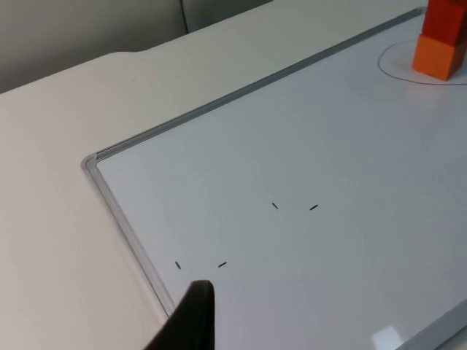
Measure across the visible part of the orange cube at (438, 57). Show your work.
Real span ≈ 4.8 cm
Edges: (434, 77), (443, 42)
Span in pixels = √((443 − 434)² + (77 − 42)²) = 36 px
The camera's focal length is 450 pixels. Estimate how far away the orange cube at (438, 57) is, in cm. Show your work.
Depth = focal length × real span / span in pixels = 450 × 4.8 / 36 = 60.0 cm
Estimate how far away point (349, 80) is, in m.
0.622
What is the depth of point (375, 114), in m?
0.570
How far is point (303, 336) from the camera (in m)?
0.390
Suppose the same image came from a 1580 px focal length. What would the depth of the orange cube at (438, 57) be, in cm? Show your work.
Depth = focal length × real span / span in pixels = 1580 × 4.8 / 36 = 210.7 cm
